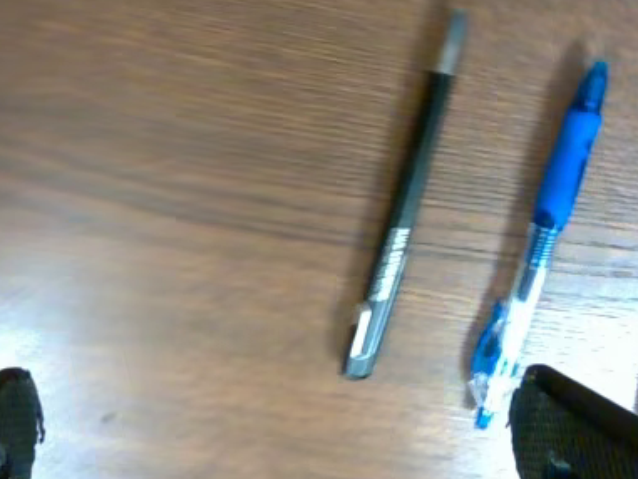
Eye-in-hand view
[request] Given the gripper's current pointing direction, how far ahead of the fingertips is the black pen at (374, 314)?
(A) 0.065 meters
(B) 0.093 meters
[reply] (B)
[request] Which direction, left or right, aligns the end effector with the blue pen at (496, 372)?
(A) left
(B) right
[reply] (B)
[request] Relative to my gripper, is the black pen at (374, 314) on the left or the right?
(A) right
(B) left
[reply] (A)
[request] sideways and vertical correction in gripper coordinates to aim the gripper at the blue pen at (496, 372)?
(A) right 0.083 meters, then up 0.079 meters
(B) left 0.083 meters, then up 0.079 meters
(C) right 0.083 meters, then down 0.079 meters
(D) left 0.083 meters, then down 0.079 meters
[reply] (C)
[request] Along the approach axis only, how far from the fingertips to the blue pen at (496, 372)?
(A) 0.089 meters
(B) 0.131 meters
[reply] (A)
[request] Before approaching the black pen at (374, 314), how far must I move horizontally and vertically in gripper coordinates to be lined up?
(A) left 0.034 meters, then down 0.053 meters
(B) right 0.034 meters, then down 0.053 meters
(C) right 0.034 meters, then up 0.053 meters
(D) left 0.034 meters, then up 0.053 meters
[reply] (B)
